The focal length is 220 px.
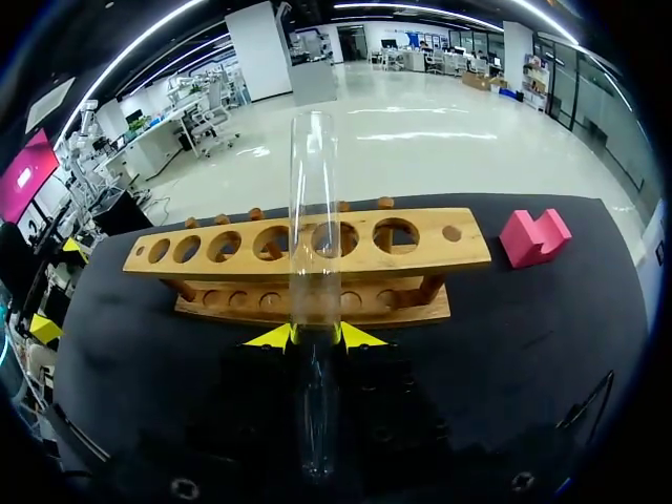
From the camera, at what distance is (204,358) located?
0.494 ft

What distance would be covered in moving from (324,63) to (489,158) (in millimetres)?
2637

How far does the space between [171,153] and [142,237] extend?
12.631ft

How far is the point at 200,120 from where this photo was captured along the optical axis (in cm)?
237.0

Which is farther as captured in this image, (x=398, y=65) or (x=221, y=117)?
(x=398, y=65)

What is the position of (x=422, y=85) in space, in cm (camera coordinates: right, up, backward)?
(199.1, 317.4, -324.7)

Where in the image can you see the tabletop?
(547, 347)

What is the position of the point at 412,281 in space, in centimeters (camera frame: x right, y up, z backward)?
(6.6, -2.8, -15.4)

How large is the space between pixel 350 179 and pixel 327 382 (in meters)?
1.642

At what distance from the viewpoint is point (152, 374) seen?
0.461 feet

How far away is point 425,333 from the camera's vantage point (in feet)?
0.457

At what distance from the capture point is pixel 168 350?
15.7 cm

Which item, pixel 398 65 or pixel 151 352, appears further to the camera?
pixel 398 65

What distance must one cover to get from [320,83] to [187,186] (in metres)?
2.459

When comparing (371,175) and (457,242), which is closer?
(457,242)

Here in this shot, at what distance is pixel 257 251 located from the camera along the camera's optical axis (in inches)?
4.33

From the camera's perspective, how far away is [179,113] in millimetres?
2164

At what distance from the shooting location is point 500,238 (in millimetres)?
174

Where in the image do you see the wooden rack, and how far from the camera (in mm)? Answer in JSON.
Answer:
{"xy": [421, 246], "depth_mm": 92}
